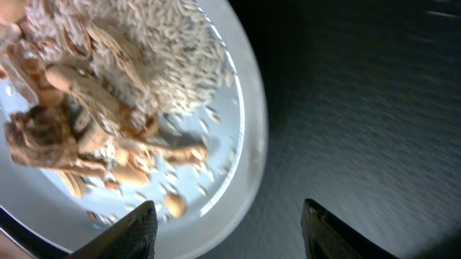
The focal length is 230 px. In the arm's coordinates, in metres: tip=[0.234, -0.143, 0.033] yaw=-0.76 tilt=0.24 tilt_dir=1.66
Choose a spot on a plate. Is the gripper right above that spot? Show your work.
Plate: pixel (218, 186)
Spot straight below the gripper: (242, 170)
Gap right in the picture ≈ -0.013 m
Gap up in the picture ≈ -0.012 m
Picture right, in the arm's axes = (cos(yaw), sin(yaw)) = (cos(-0.76), sin(-0.76)) = (0.725, -0.689)
Picture up, in the arm's axes = (-sin(yaw), cos(yaw)) = (0.689, 0.725)
Move = gap right × picture right + gap up × picture up = -0.013 × (0.725, -0.689) + (-0.012) × (0.689, 0.725) = (-0.018, 0.000) m
New position = tip + move = (0.234, -0.143) + (-0.018, 0.000) = (0.216, -0.143) m
Length of the move = √((-0.018)² + 0.000²) = 0.018 m
Lined up (within 0.02 m)? 0.018 < 0.02, so yes
